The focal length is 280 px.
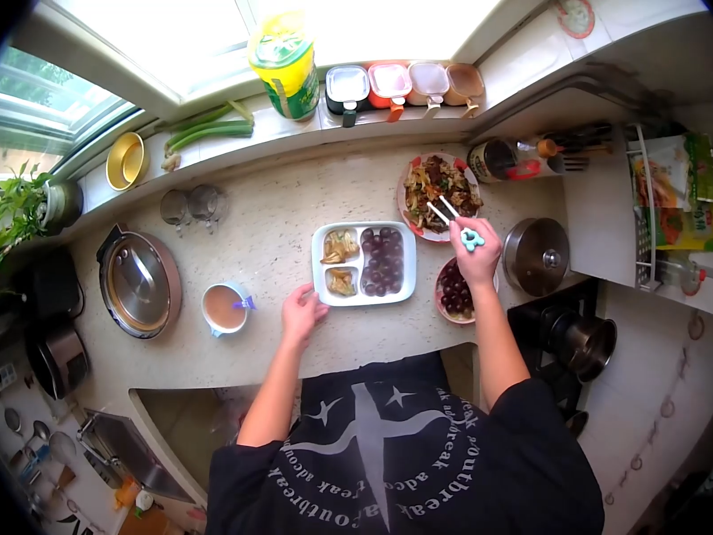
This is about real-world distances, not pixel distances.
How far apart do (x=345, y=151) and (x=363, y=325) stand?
0.410 metres

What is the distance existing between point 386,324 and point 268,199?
16.20 inches

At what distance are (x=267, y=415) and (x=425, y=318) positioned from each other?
444 millimetres

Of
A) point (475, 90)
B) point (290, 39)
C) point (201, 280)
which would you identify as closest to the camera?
point (290, 39)

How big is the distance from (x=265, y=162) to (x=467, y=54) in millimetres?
456

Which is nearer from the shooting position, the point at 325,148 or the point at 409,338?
the point at 325,148

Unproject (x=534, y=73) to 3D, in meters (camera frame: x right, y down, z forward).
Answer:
(0.251, -0.276, 0.256)

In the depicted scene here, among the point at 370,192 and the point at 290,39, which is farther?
the point at 370,192

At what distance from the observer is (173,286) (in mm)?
576

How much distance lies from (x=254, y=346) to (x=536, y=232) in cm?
76.6

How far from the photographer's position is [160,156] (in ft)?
1.358

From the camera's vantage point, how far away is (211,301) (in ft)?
1.871

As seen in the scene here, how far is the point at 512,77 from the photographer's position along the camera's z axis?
11.93 inches

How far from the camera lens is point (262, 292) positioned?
2.066 ft

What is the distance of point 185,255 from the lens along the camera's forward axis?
603mm

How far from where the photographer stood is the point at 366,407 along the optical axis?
39.1 cm

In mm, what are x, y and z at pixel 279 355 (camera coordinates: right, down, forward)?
(-143, 162, 475)

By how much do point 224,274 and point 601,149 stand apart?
35.69 inches

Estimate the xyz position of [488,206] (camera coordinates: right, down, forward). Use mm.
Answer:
(346, -159, 653)

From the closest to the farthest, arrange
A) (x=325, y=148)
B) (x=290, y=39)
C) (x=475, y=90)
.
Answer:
1. (x=290, y=39)
2. (x=475, y=90)
3. (x=325, y=148)

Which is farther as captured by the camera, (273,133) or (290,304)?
(290,304)

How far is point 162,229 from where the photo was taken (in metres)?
0.584

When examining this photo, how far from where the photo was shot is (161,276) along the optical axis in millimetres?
591
